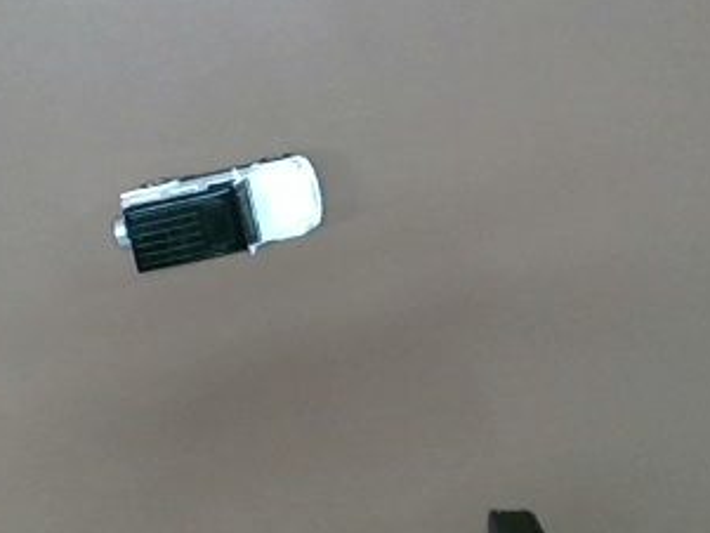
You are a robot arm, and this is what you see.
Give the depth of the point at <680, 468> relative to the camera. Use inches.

About 26.8 inches from the camera.

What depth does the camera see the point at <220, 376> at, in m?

Looks like 0.630 metres.

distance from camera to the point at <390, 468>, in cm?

The camera is 66.0 centimetres from the point at <390, 468>.

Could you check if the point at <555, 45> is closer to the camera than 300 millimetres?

no

